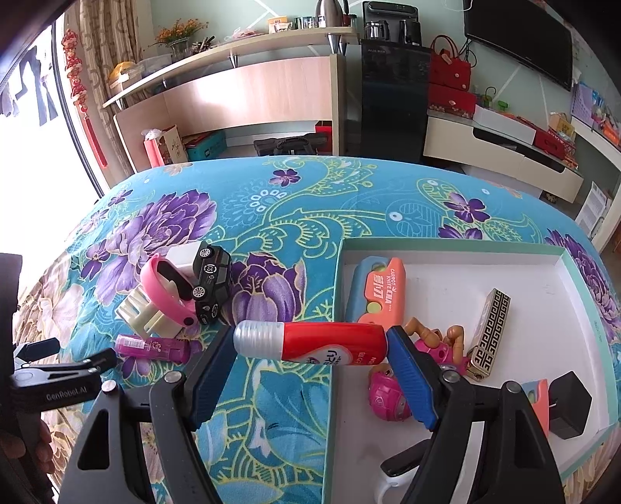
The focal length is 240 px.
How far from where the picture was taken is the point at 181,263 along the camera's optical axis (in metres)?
0.195

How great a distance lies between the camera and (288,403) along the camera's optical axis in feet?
0.457

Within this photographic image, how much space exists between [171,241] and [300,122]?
1.413 meters

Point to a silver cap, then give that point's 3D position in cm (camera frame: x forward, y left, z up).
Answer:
(259, 339), at (10.5, 2.3, -3.4)

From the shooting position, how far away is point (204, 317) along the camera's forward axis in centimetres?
16.9

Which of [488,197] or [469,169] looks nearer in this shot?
[488,197]

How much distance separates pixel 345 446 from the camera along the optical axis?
0.116 metres

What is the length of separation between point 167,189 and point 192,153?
1.208 meters

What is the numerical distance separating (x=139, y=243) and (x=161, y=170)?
24.8cm

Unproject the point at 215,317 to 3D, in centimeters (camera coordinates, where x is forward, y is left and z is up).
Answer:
(18.7, 7.9, -4.3)

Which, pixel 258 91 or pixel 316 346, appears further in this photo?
pixel 258 91

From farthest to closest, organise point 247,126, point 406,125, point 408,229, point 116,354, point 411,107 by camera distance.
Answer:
1. point 247,126
2. point 406,125
3. point 411,107
4. point 408,229
5. point 116,354

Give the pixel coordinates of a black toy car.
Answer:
(210, 277)

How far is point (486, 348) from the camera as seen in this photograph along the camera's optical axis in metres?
0.128

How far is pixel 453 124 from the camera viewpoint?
866mm

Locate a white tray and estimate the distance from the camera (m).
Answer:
(458, 271), 0.193 m

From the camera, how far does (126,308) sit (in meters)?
0.141

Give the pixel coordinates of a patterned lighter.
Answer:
(490,330)

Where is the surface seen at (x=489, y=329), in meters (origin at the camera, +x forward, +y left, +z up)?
(0.137, -0.136, -0.047)

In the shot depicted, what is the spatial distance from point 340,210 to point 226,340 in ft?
0.651

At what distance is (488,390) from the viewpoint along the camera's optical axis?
0.199 feet
